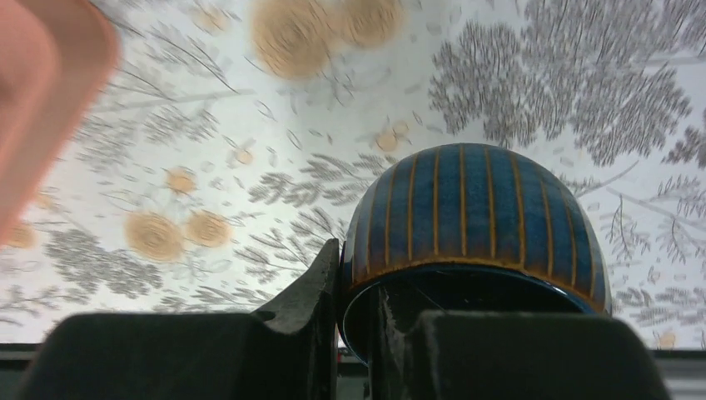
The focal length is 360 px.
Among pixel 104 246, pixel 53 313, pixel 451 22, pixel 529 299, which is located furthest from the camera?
pixel 53 313

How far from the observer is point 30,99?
18.9 cm

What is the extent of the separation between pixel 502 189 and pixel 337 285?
0.055 meters

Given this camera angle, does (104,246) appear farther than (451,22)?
Yes

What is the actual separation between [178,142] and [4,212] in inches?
5.43

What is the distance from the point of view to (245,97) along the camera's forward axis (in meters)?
0.207

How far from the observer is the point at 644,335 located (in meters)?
0.275

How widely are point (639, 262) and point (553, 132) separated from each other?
0.400 ft

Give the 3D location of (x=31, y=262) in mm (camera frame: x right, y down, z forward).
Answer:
(-249, 44, 272)

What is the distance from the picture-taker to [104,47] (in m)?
0.195

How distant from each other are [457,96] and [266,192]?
13.1 centimetres

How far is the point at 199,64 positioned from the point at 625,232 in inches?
11.19

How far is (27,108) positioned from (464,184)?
231mm

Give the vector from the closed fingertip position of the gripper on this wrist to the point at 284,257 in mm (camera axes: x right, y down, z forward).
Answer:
(-51, 20, 109)

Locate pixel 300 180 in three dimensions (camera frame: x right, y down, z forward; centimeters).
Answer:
(-3.6, -1.5, 23.0)

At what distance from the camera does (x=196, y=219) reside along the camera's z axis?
0.812 feet

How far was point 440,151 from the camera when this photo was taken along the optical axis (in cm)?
12.0

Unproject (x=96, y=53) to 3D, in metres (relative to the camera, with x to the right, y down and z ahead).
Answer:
(-0.142, -0.082, 0.195)

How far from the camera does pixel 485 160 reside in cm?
11.0

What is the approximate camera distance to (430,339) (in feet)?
0.118

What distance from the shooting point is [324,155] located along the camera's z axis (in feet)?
0.725

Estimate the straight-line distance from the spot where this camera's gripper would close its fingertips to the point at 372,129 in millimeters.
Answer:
89

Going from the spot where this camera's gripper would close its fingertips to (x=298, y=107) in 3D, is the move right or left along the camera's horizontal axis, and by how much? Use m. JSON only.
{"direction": "left", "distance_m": 0.033}

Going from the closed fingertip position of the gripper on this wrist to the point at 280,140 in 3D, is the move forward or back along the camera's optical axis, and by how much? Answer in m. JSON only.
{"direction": "forward", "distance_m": 0.069}

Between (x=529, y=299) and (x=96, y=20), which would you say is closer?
(x=529, y=299)

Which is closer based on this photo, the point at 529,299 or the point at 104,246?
the point at 529,299

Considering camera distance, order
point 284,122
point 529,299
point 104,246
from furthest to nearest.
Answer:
point 104,246, point 284,122, point 529,299
